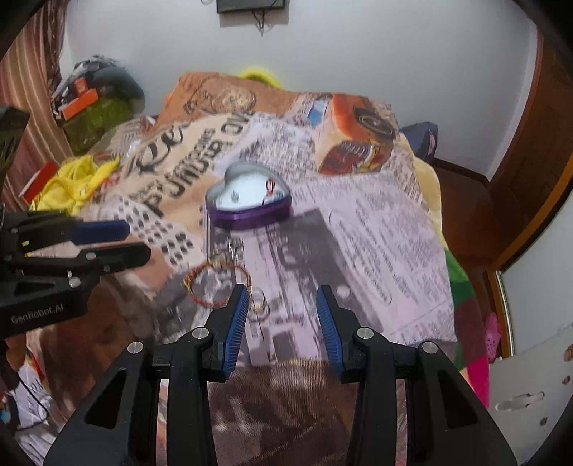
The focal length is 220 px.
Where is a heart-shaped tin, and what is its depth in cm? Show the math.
Pixel: (251, 198)
Opposite edges: (205, 196), (290, 196)
Size in the image = 290 - 205 = 85 px
Actual size ≈ 10.1 cm
Distance from the camera = focal length * actual size / size in the image = 220 * 10.1 / 85 = 26.1 cm
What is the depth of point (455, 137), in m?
1.162
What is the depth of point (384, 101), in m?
1.122
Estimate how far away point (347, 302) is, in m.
0.183
